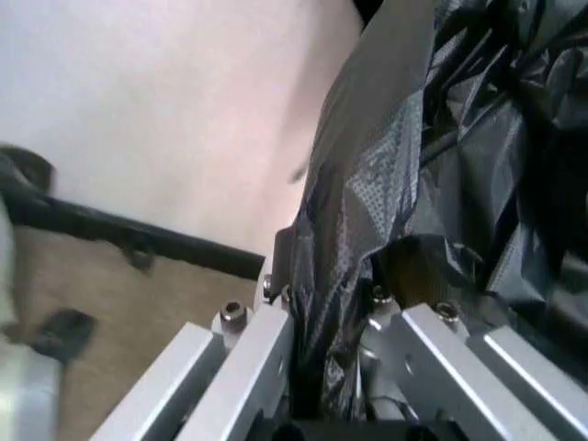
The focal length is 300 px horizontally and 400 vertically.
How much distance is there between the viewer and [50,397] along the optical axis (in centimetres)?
32.5

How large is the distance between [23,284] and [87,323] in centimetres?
8.8

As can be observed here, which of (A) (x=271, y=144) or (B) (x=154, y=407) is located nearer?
(B) (x=154, y=407)

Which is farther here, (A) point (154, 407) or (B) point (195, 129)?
(B) point (195, 129)

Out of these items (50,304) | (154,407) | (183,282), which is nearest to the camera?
(154,407)

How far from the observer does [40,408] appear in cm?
31.9

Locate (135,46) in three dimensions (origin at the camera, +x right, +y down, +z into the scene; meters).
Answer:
(-0.166, -0.140, 0.311)

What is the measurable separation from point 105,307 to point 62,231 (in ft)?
0.364

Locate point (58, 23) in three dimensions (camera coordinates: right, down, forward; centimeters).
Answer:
(-23.4, -15.0, 29.2)

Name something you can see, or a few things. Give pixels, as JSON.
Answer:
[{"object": "garbage bag", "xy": [367, 211]}]

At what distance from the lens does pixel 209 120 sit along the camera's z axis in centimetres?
37.2

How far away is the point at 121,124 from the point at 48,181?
14.0 cm

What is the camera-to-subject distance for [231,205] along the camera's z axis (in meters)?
0.461

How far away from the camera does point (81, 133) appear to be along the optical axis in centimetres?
36.6

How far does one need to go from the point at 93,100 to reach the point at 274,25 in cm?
22.1

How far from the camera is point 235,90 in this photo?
0.352m

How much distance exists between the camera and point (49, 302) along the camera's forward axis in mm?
395

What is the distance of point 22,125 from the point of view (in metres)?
0.354
